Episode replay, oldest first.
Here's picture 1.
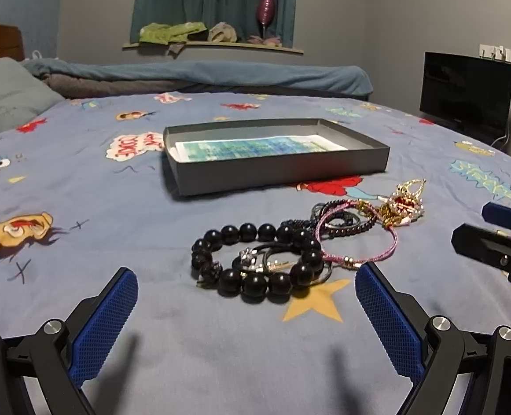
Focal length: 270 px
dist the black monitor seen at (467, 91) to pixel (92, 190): 1828 mm
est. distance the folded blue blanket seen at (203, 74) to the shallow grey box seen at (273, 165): 1031 mm
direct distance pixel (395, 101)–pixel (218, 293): 2368 mm
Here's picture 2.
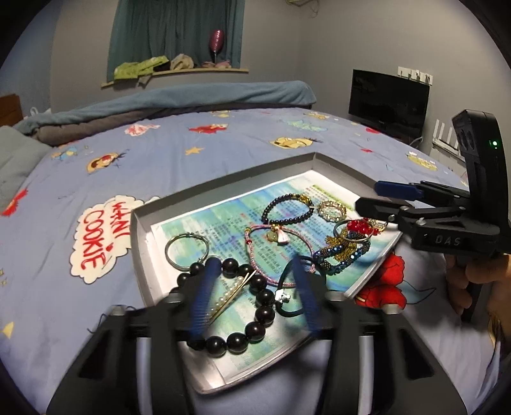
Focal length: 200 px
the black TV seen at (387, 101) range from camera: 1097 mm
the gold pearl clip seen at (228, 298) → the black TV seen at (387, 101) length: 1682 mm
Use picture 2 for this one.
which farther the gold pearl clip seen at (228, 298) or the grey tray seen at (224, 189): the grey tray
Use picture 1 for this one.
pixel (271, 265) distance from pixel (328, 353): 74 mm
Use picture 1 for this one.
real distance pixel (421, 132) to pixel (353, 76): 751 mm
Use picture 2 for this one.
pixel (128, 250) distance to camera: 173 mm
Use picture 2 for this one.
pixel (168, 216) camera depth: 214 mm
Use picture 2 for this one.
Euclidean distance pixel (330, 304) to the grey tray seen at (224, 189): 199 mm
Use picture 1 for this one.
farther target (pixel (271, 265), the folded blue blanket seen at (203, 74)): the folded blue blanket seen at (203, 74)
